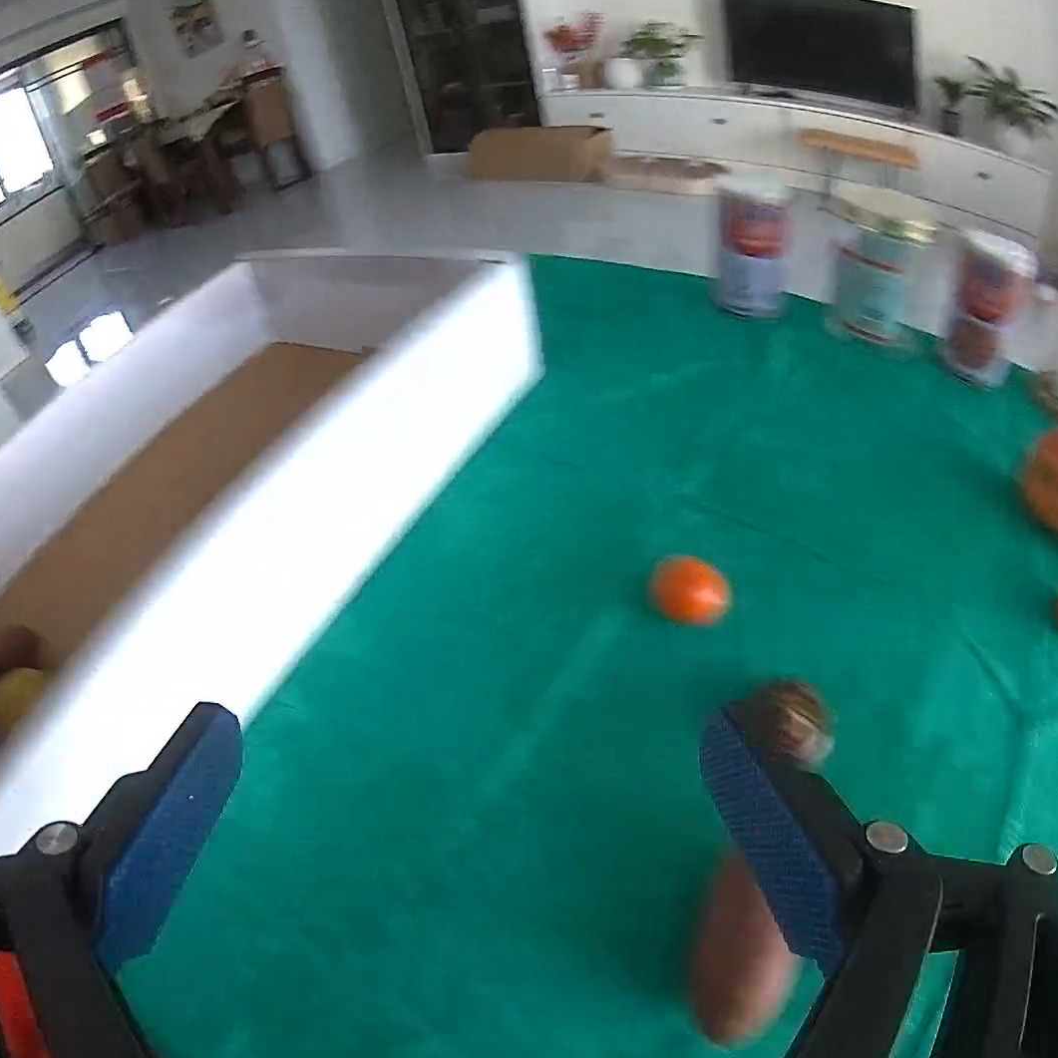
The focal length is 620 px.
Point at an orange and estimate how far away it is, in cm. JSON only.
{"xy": [690, 589], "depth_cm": 26.8}
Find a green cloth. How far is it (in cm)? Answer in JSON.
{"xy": [558, 503], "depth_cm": 34.8}
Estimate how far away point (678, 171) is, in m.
2.208
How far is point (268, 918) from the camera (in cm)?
21.5
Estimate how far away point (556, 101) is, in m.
2.406
